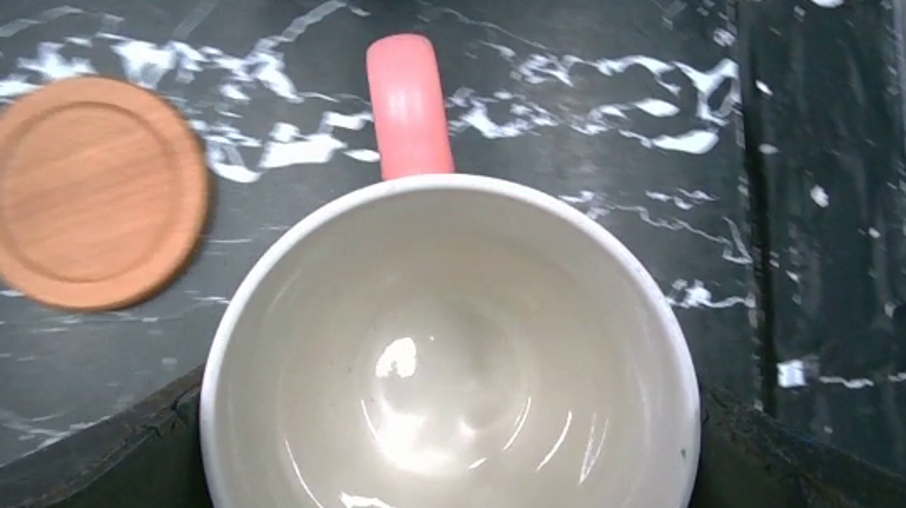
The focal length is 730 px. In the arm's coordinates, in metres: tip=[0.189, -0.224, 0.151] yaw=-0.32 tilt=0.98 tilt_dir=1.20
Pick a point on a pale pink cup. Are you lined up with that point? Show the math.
Pale pink cup: pixel (450, 400)
Going straight down, the gripper lands at: (453, 376)
Error right in the image ≈ -0.001 m
Error up in the image ≈ -0.004 m
Image right, in the arm's axes = (cos(yaw), sin(yaw)) = (cos(-0.32), sin(-0.32)) = (0.949, -0.315)
Image up, in the arm's axes = (-sin(yaw), cos(yaw)) = (0.315, 0.949)
Move = error right · image right + error up · image up = -0.001 · (0.949, -0.315) + (-0.004) · (0.315, 0.949) = (-0.002, -0.003) m
Target = tip + move = (0.189, -0.224) + (-0.002, -0.003) = (0.187, -0.227) m
Length of the move = √((-0.002)² + (-0.003)²) = 0.004 m
Lined up (within 0.02 m)? 0.004 < 0.02, so yes
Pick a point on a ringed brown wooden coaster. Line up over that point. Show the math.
Ringed brown wooden coaster: pixel (86, 182)
Going straight down, the gripper lands at: (453, 376)
Error right in the image ≈ -0.132 m
Error up in the image ≈ 0.070 m
Image right, in the arm's axes = (cos(yaw), sin(yaw)) = (cos(-0.32), sin(-0.32)) = (0.949, -0.315)
Image up, in the arm's axes = (-sin(yaw), cos(yaw)) = (0.315, 0.949)
Move = error right · image right + error up · image up = -0.132 · (0.949, -0.315) + 0.070 · (0.315, 0.949) = (-0.103, 0.108) m
Target = tip + move = (0.189, -0.224) + (-0.103, 0.108) = (0.086, -0.116) m
Length of the move = √((-0.103)² + 0.108²) = 0.149 m
Lined up before moving (within 0.02 m)? 0.149 ≥ 0.02, so no
